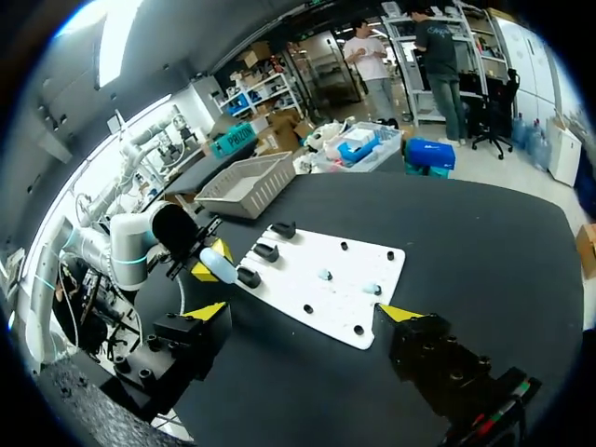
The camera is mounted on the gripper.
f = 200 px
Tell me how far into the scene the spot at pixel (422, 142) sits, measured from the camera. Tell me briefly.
106.7 cm.
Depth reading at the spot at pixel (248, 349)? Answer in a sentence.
The depth is 26.4 cm.
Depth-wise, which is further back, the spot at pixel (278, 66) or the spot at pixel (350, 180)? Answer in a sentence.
The more distant is the spot at pixel (278, 66).
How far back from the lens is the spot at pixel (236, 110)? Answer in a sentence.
I'd estimate 379.6 cm.
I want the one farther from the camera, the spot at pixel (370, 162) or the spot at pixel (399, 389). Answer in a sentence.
The spot at pixel (370, 162) is the farther one.
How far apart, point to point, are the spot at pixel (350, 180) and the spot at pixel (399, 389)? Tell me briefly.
~45.5 cm
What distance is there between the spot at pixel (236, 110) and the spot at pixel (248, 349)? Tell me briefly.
493.3 cm or so.
